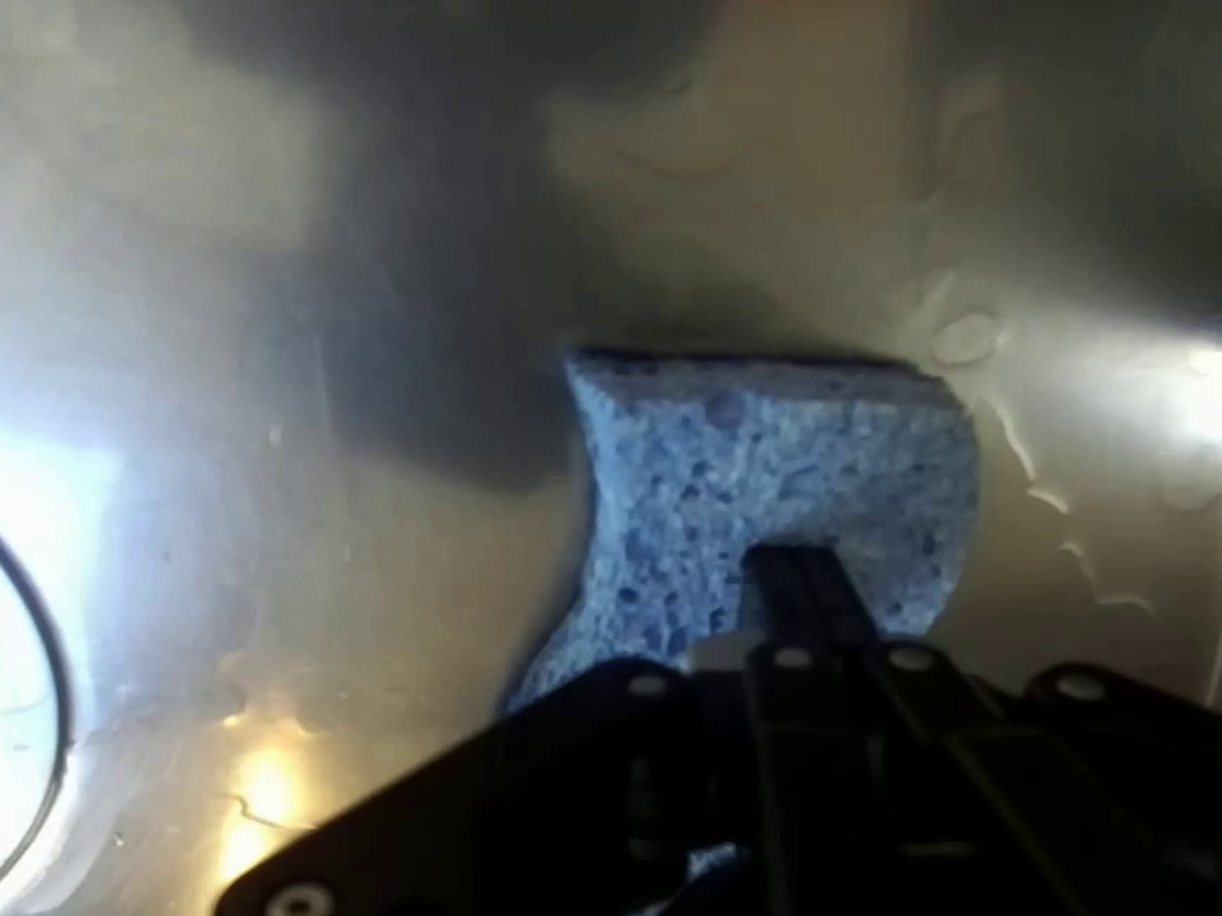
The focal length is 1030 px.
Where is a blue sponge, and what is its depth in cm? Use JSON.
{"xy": [790, 465], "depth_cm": 16.4}
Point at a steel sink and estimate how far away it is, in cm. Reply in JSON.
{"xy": [327, 421], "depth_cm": 15.8}
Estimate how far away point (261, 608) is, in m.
0.17
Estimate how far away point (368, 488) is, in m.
0.17
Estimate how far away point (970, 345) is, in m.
0.18
